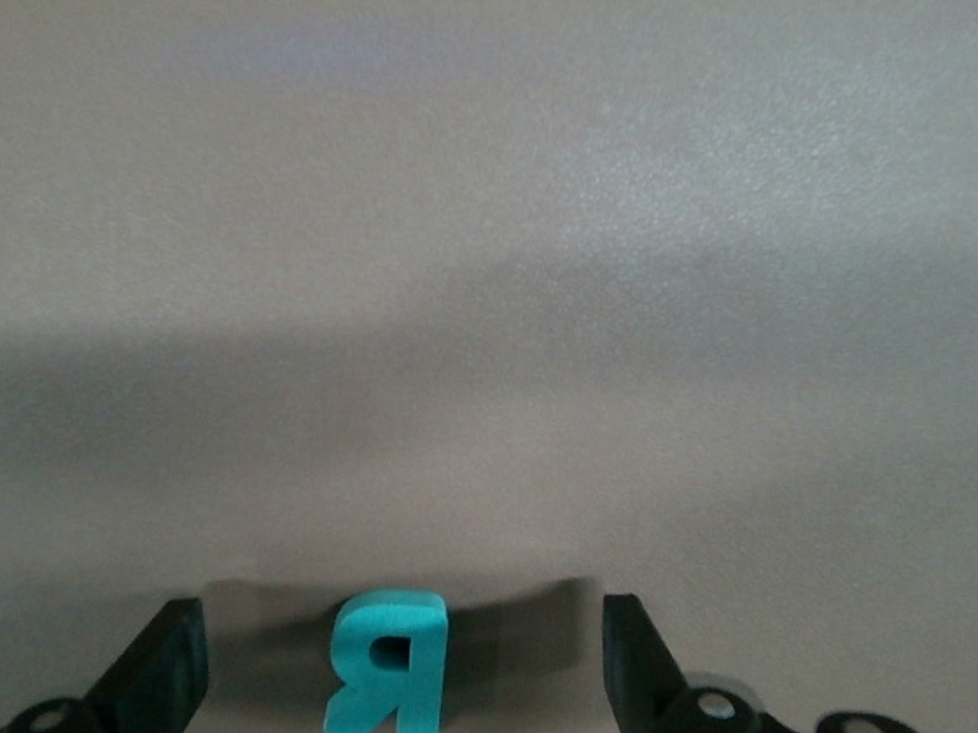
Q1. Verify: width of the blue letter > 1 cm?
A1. Yes.

